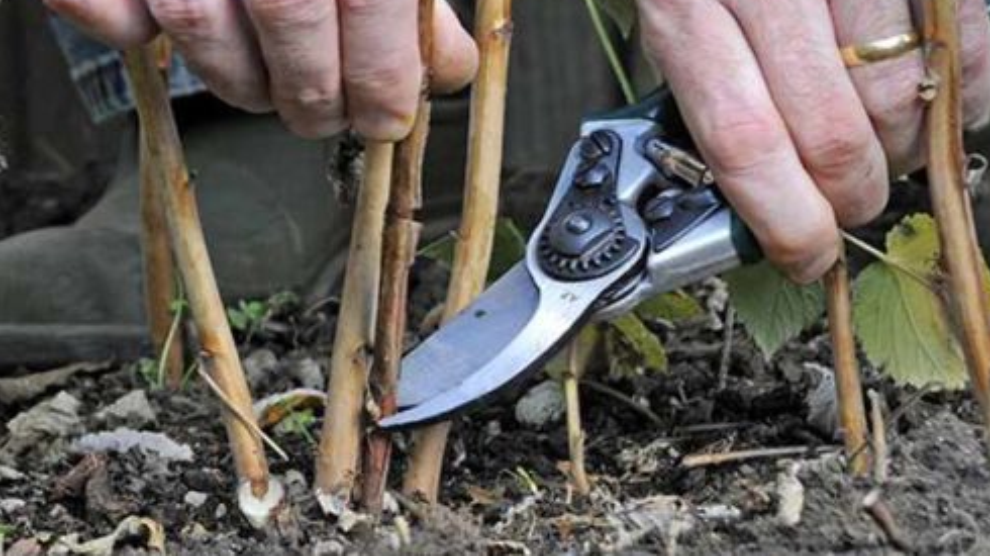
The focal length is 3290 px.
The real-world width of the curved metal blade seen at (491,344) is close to 2.1 centimeters.
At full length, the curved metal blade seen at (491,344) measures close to 7.1 centimeters.
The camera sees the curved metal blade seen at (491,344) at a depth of 84.6 centimeters.
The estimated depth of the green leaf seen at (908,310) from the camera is 86.4 centimeters.
